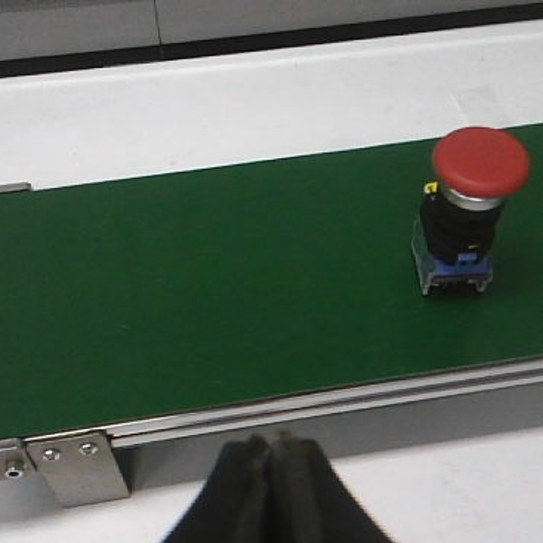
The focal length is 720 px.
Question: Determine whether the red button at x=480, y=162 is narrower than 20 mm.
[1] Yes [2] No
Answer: [2]

